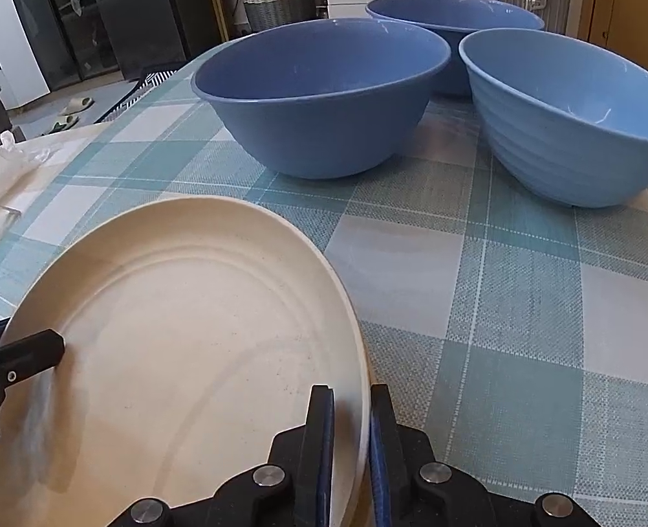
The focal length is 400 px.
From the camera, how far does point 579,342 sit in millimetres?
176

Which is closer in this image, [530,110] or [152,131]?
[530,110]

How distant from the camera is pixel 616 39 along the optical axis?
1519 mm

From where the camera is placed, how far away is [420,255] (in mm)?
228

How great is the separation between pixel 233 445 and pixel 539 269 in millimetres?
192

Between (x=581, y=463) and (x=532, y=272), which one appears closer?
(x=581, y=463)

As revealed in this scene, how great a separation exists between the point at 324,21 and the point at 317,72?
0.167 feet

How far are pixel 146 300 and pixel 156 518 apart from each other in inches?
6.16

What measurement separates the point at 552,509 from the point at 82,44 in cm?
303.9

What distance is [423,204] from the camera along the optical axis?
0.838ft

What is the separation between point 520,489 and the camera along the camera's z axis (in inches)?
5.32

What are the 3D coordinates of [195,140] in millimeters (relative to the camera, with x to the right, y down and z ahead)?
(-123, -119, 354)

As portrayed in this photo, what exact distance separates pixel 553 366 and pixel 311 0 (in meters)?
2.072

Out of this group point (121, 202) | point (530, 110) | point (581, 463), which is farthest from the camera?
point (121, 202)

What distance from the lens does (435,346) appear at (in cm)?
18.8

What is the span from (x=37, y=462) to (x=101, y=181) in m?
0.269

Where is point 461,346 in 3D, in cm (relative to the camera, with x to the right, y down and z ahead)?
(6.9, 4.1, 18.6)

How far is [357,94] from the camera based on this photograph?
19.1cm

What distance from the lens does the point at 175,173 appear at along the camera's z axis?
1.053 feet

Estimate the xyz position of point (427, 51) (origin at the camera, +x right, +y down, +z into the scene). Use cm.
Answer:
(7.4, -15.9, 25.8)

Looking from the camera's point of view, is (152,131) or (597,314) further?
(152,131)

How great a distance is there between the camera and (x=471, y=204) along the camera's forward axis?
0.252m

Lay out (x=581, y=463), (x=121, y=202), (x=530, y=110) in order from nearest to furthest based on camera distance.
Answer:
(x=581, y=463)
(x=530, y=110)
(x=121, y=202)
